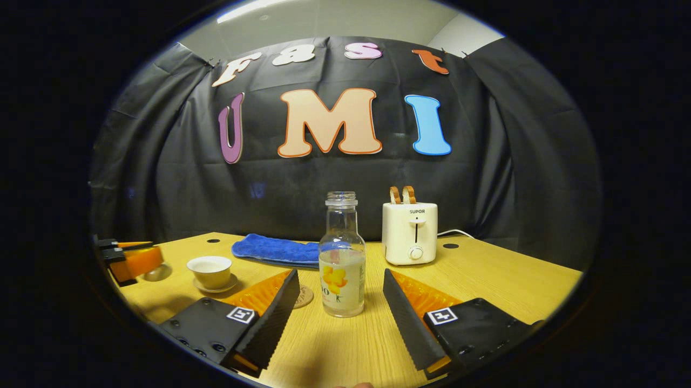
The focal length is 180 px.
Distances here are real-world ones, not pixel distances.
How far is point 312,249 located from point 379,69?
852 mm

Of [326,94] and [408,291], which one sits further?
[326,94]

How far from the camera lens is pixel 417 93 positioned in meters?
0.554

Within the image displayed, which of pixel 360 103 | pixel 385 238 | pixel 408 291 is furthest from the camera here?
pixel 360 103

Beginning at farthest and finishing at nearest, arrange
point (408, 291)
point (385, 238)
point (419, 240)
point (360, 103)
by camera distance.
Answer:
1. point (360, 103)
2. point (385, 238)
3. point (419, 240)
4. point (408, 291)

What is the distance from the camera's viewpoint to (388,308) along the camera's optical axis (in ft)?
0.708

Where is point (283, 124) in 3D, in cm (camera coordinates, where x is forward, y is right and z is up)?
(56.9, -24.4, 31.8)

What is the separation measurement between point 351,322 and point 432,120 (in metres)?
0.739

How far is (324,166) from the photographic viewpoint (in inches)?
23.02

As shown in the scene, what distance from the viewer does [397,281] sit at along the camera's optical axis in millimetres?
120

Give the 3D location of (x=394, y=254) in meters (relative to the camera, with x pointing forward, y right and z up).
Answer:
(0.384, 0.115, -0.153)

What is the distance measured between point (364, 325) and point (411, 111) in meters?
0.733

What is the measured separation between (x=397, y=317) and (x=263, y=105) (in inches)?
32.10

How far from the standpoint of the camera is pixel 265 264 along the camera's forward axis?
0.383m

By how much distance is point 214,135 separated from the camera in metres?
0.598

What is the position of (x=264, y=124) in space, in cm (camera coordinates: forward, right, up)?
(57.1, -32.8, 33.5)

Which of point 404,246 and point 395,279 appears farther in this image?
point 404,246

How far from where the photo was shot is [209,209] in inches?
24.90

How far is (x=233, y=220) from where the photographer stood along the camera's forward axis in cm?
63.0

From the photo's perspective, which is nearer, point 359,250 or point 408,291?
point 408,291

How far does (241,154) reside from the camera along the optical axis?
59.2 cm

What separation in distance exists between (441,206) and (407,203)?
0.725 ft

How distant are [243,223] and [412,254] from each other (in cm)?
65.6
